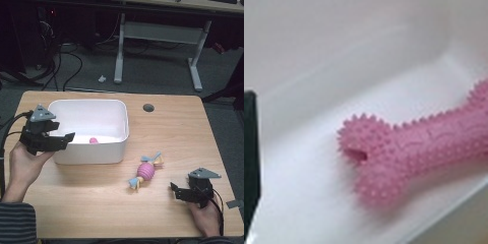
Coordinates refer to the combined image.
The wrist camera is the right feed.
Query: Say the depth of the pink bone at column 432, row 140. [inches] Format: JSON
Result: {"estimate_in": 12.2}
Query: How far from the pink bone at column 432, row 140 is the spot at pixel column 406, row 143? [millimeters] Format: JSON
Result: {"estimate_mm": 16}
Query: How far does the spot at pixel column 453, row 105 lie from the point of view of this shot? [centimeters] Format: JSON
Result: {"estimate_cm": 35.5}
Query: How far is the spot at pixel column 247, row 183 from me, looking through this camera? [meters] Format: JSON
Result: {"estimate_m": 0.093}
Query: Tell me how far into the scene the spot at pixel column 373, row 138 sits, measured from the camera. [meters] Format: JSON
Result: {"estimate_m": 0.309}
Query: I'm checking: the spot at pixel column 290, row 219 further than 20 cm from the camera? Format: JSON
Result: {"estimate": true}
